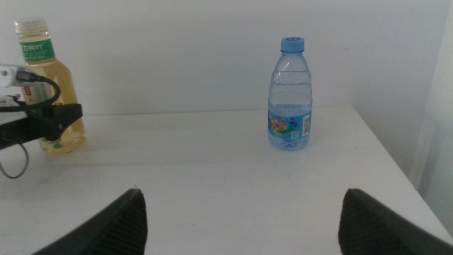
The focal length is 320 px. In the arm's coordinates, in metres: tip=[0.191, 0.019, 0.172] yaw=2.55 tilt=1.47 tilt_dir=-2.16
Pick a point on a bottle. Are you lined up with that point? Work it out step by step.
Bottle: pixel (290, 89)
Spot straight below the gripper: below the image
Error right in the image ≈ 0.084 m
Error up in the image ≈ 0.345 m
Image right, in the arm's axes = (cos(yaw), sin(yaw)) = (cos(2.55), sin(2.55)) = (-0.830, 0.558)
Image up, in the arm's axes = (-sin(yaw), cos(yaw)) = (-0.558, -0.830)
Move = error right · image right + error up · image up = 0.084 · (-0.830, 0.558) + 0.345 · (-0.558, -0.830) = (-0.262, -0.239) m
New position = tip + move = (0.191, 0.019) + (-0.262, -0.239) = (-0.071, -0.220) m
Distance to move = √((-0.262)² + (-0.239)²) = 0.355 m
Lined up (within 0.02 m)? 0.355 ≥ 0.02, so no
